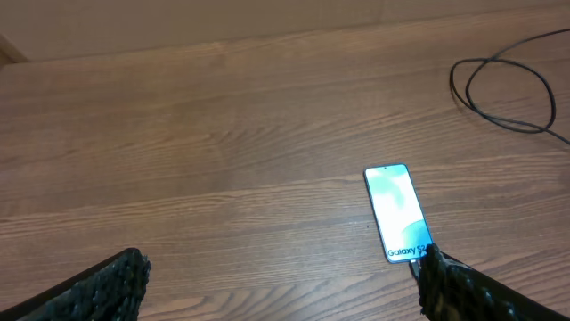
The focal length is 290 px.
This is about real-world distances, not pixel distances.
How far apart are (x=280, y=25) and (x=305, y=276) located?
53.3 centimetres

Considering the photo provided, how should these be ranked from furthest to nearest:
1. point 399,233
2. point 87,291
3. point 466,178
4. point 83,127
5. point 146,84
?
point 146,84 > point 83,127 > point 466,178 > point 399,233 > point 87,291

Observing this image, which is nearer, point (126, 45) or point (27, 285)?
point (27, 285)

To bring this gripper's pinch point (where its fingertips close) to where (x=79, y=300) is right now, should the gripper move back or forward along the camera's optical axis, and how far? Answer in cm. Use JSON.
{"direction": "back", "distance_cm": 2.8}

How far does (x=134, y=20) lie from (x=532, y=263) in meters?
0.846

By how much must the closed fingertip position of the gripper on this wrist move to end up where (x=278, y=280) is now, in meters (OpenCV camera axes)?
(-0.010, 0.144, 0.335)

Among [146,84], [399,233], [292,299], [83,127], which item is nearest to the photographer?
[292,299]

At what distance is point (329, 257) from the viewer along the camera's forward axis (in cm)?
44.3

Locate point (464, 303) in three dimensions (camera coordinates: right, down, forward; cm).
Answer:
(4.6, 3.7, 7.4)

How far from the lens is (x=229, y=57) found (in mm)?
647

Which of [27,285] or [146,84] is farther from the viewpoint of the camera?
[146,84]

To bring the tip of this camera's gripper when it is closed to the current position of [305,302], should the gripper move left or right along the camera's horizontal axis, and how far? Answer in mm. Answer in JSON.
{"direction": "right", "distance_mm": 29}

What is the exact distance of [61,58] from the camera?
66.7cm

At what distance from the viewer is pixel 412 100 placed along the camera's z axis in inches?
22.62

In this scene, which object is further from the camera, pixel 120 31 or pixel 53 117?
pixel 120 31

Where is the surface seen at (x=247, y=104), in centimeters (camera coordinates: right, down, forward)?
(-7.8, -11.3, 58.4)

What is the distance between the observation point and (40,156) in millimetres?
547

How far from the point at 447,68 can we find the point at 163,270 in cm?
66.7

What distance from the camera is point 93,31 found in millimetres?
621

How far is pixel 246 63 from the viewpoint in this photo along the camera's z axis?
636mm

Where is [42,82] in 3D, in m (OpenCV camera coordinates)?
(-0.539, -0.174, 0.634)

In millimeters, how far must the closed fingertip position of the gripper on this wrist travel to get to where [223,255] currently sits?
384

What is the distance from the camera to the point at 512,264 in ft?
1.410

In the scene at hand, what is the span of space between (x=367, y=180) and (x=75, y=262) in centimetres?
49.1

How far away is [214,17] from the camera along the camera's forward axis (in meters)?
0.623

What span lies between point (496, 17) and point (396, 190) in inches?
21.05

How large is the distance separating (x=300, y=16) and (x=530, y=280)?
0.635 meters
